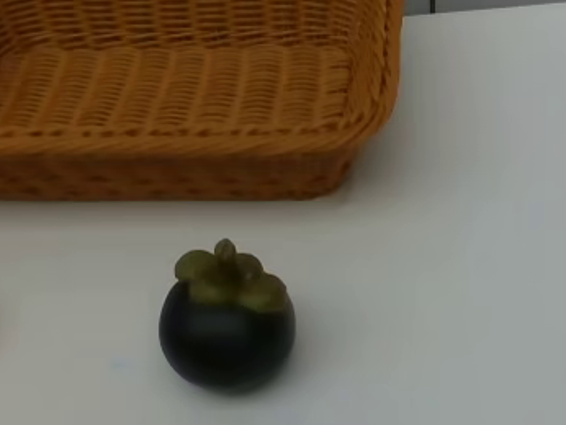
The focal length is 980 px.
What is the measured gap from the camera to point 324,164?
0.52 meters

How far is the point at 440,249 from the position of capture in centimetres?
51.3

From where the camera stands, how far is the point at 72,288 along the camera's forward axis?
0.53 m

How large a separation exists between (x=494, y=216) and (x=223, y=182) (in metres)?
0.15

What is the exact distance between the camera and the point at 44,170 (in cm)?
54.3

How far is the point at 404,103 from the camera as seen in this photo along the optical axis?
0.61m

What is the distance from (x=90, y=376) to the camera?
18.86 inches

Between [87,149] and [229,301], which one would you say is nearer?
[229,301]

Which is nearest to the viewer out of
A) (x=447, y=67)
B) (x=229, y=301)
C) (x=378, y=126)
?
(x=229, y=301)

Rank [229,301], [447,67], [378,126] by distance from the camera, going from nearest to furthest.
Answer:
1. [229,301]
2. [378,126]
3. [447,67]

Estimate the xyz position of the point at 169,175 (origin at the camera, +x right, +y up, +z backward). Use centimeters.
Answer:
(-6.1, 2.0, -53.9)

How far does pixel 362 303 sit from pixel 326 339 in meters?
0.03

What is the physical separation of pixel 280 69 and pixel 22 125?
16.6cm

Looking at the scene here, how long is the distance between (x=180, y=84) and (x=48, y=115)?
85 mm

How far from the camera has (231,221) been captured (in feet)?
1.80

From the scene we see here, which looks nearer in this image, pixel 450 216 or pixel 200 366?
pixel 200 366

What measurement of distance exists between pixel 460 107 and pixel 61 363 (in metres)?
0.28

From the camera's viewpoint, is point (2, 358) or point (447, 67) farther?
point (447, 67)

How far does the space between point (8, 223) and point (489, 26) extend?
0.33 metres

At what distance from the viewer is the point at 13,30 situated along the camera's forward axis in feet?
2.25

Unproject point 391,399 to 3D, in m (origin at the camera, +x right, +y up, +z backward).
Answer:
(0.050, -0.086, -0.445)

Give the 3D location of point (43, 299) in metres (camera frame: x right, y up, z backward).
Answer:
(-0.125, -0.046, -0.522)

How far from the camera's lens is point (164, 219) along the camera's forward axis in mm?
557
